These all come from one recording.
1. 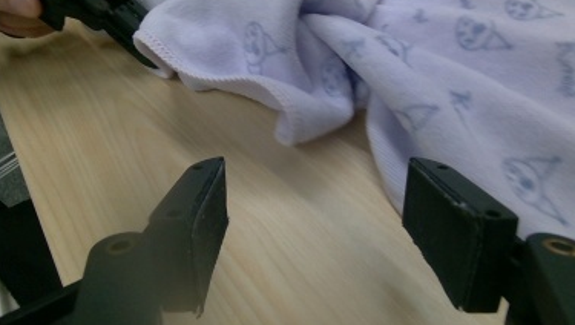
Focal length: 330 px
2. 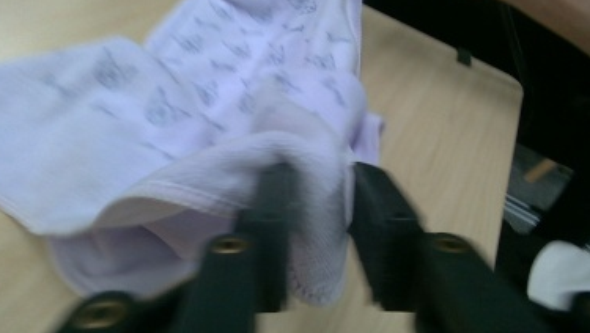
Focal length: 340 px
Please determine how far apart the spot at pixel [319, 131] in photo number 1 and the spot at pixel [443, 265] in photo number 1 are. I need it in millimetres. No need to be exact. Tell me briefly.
Roughly 100 mm in a straight line.

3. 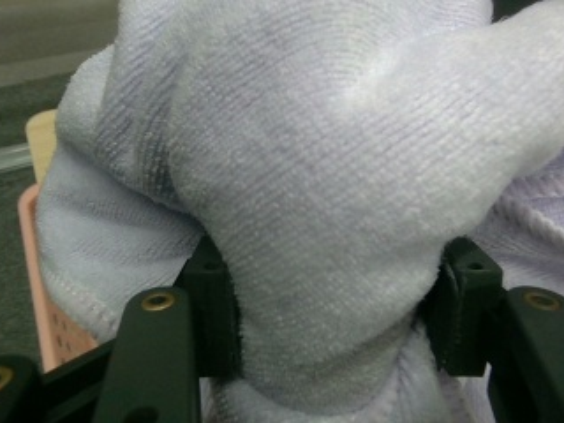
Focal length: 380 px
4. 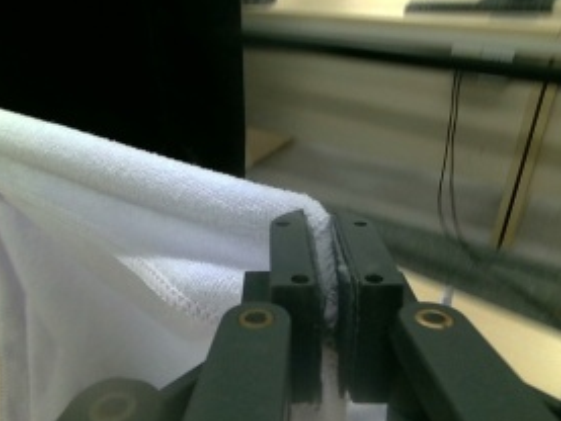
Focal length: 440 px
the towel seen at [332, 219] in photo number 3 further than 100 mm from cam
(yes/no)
No.

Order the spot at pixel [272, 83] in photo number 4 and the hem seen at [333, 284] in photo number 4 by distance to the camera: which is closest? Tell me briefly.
Closer: the hem seen at [333, 284] in photo number 4

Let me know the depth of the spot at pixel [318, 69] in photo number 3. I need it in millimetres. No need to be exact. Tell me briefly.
Approximately 65 mm.

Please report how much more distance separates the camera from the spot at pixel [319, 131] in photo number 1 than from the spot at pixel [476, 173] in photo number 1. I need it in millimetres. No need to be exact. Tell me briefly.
Estimated 41 mm.

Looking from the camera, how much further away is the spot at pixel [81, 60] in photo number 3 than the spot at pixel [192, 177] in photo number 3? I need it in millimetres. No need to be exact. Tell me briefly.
1374 mm.

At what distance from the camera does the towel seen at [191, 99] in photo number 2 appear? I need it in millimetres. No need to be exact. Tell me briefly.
Maybe 276 mm.

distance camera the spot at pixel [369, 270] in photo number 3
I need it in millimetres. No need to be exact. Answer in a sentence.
It's 69 mm away.

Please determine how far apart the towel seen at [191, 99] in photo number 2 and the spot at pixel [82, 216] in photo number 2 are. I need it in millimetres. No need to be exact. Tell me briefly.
Just about 121 mm.

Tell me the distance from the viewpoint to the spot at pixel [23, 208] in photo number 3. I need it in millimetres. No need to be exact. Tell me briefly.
274 mm.

